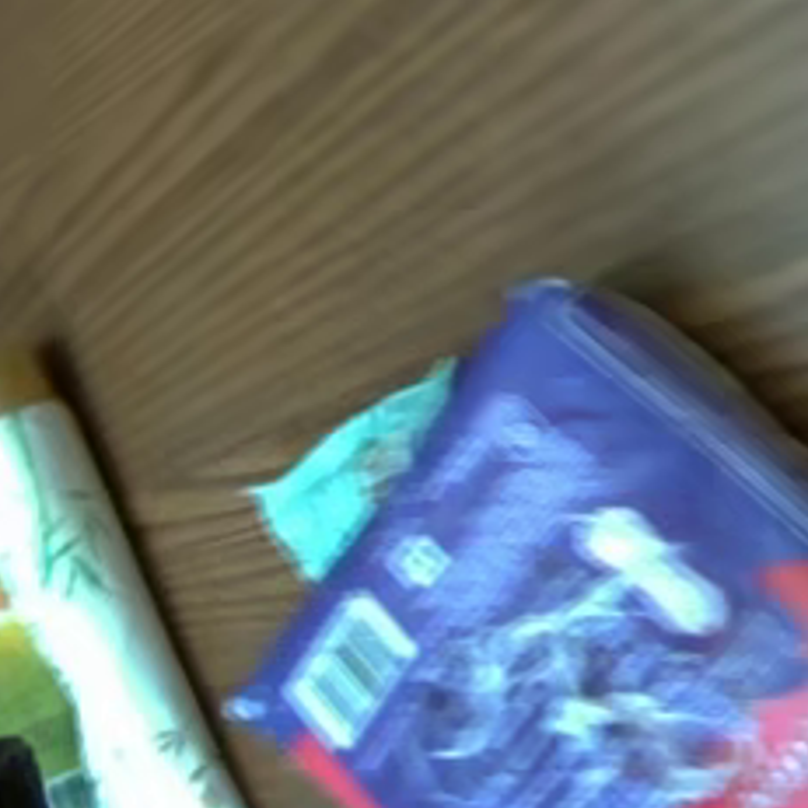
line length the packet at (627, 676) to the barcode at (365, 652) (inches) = 2.6
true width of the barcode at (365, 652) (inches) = 0.8
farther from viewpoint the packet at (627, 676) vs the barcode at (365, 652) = barcode
